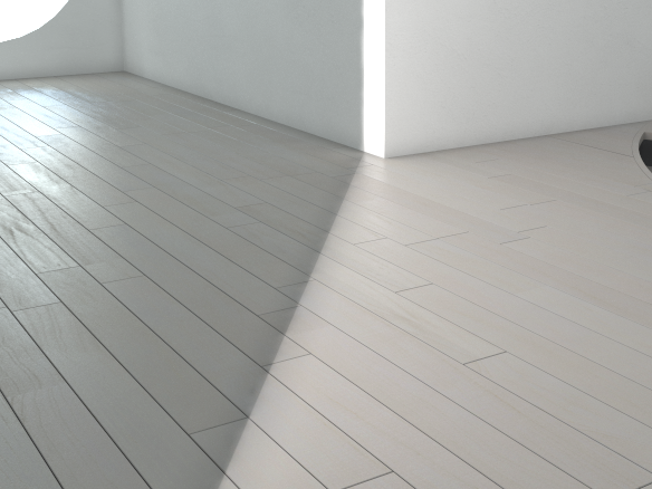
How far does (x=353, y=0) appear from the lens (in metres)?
4.32

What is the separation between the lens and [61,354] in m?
2.38

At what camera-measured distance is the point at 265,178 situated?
400 centimetres

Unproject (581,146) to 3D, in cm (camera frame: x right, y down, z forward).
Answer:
(118, -45, 451)

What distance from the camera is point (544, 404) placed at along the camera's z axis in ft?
6.84

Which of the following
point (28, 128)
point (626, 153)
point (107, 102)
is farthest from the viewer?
point (107, 102)

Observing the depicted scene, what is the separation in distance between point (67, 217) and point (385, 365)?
1632mm

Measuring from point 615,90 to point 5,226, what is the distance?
307cm

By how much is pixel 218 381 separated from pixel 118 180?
194cm

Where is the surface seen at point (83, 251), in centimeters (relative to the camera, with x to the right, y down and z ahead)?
(-75, 2, 312)

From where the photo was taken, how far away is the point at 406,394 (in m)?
2.14

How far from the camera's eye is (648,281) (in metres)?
2.78

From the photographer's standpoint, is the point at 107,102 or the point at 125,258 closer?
the point at 125,258

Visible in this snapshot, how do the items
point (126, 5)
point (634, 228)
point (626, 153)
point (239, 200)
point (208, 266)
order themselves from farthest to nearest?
1. point (126, 5)
2. point (626, 153)
3. point (239, 200)
4. point (634, 228)
5. point (208, 266)

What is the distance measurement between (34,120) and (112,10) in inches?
75.6

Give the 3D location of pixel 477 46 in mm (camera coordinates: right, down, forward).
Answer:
(687, -900, 4419)

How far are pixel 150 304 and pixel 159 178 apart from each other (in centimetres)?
142

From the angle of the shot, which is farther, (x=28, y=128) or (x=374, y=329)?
(x=28, y=128)

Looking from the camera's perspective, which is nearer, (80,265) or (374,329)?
(374,329)

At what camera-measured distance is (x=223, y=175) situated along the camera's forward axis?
404 cm

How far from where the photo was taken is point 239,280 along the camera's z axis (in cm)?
284

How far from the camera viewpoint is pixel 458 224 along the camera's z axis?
3338 mm

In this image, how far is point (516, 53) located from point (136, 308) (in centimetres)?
258
